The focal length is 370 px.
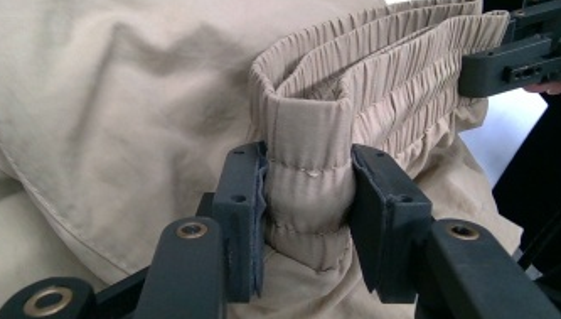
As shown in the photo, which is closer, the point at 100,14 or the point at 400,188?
the point at 400,188

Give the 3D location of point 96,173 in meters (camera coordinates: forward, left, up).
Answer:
(0.110, 0.055, -0.004)

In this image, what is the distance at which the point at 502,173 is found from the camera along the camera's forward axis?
306 mm

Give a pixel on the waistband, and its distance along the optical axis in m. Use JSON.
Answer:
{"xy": [305, 149], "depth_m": 0.092}

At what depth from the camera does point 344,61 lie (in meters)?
0.167

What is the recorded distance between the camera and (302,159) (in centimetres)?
9.3

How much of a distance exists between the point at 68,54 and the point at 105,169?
0.038 metres

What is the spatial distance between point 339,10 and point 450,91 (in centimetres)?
8.7

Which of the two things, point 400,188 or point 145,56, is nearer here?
point 400,188

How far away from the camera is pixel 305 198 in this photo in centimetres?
9.4

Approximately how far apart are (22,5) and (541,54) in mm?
225

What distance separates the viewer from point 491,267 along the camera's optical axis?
6.2cm

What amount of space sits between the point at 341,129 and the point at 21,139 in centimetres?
8.9

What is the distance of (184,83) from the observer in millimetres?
143

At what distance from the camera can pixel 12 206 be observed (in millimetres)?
110

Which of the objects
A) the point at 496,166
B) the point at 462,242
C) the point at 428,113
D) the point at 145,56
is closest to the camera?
the point at 462,242

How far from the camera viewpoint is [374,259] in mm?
82

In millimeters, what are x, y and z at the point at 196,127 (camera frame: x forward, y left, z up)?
(140, 32, 12)
